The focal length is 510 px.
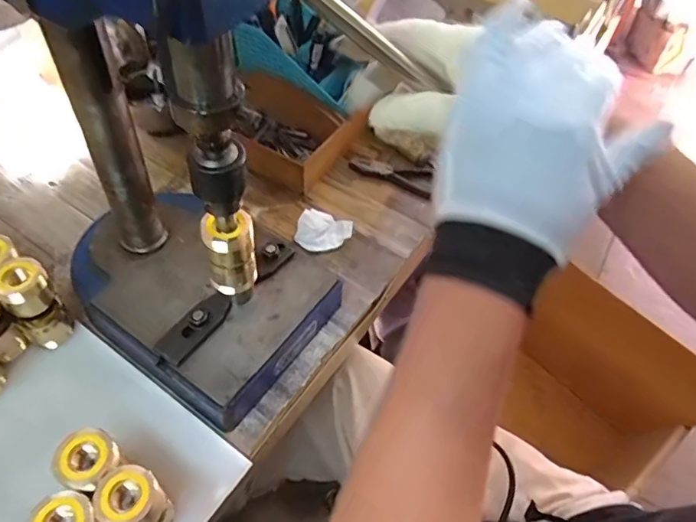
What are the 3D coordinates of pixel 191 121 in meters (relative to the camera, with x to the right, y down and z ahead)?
(-0.098, -0.087, 0.312)

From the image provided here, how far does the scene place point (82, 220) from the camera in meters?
0.587

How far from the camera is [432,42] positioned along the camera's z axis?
0.331m

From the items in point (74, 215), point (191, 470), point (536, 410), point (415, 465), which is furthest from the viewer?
point (536, 410)

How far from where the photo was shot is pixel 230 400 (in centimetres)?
41.3

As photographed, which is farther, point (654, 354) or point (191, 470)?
point (654, 354)

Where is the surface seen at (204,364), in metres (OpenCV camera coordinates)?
(-0.123, 0.088, 0.428)

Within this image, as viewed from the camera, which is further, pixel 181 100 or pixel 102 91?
pixel 102 91

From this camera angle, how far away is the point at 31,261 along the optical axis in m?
0.422

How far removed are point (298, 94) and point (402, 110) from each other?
13.97 inches

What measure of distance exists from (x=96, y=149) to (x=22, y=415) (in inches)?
9.45

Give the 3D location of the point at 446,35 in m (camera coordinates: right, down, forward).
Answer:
(0.062, -0.145, 0.331)

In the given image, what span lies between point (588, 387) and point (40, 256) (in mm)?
900

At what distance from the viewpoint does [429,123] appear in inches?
13.29

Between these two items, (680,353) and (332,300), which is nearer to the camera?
(332,300)

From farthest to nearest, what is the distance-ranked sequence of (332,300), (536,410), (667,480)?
1. (667,480)
2. (536,410)
3. (332,300)

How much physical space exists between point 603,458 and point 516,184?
914 millimetres

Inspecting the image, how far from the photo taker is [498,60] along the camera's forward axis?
30.6cm

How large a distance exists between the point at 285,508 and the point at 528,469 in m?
0.694

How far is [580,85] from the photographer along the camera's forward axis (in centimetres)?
28.9

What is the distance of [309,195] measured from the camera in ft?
2.085

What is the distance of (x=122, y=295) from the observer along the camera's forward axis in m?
0.466

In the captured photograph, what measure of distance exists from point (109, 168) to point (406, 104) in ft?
0.829
